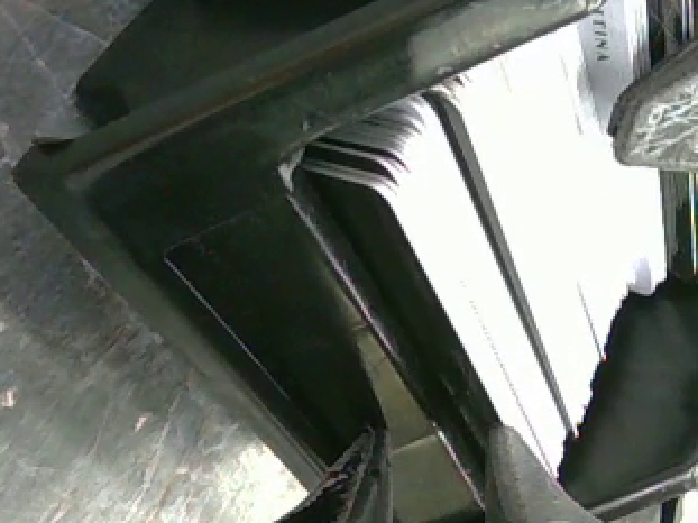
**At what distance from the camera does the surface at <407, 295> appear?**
12.0 cm

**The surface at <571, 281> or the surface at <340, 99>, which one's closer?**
the surface at <340, 99>

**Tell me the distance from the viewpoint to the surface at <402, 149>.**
10.5 cm

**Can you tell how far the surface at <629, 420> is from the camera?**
16.9 cm

